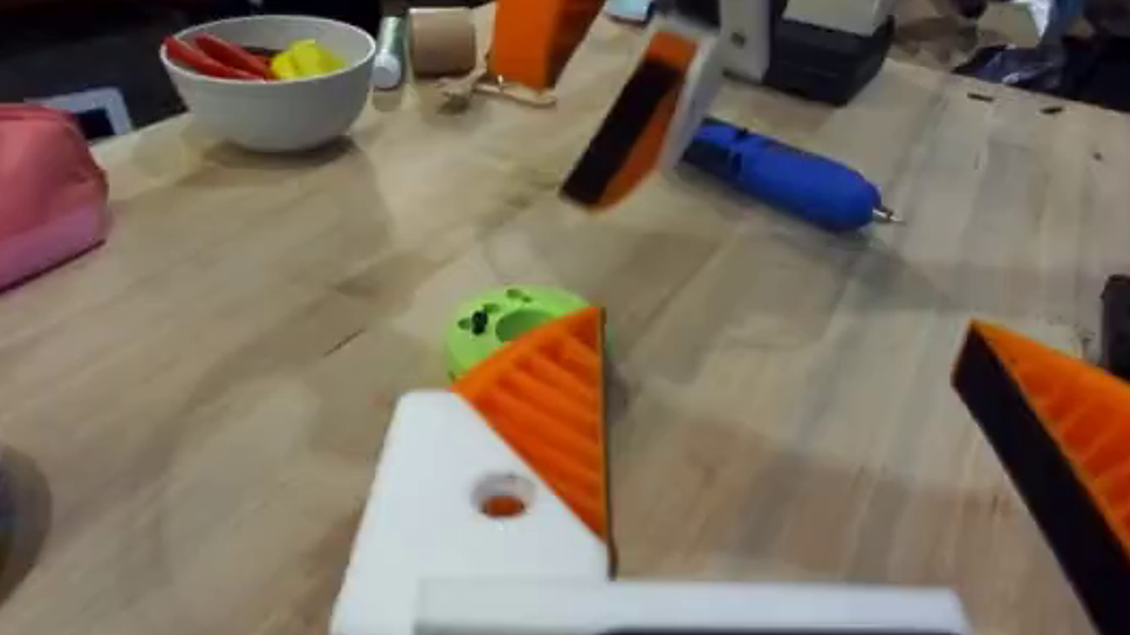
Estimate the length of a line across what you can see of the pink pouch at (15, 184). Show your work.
True span ≈ 10.5 cm
Endpoints: (15, 106), (15, 282)
Apparent span = 282 − 106 = 176 px
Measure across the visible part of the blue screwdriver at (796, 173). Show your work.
True span ≈ 4.2 cm
Endpoints: (785, 208), (804, 153)
Apparent span = √((804 − 785)² + (208 − 153)²) = 58 px
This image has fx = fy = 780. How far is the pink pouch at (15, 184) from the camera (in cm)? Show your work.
Depth = focal length × true span / apparent span = 780 × 10.5 / 176 = 46.5 cm
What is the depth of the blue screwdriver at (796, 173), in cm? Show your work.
Depth = focal length × true span / apparent span = 780 × 4.2 / 58 = 56.5 cm
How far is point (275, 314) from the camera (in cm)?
44.9
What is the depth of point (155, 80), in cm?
280.0
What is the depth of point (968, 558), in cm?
35.0
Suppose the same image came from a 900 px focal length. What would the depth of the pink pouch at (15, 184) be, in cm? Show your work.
Depth = focal length × true span / apparent span = 900 × 10.5 / 176 = 53.7 cm
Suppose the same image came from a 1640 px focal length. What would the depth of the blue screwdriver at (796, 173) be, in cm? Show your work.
Depth = focal length × true span / apparent span = 1640 × 4.2 / 58 = 118.8 cm
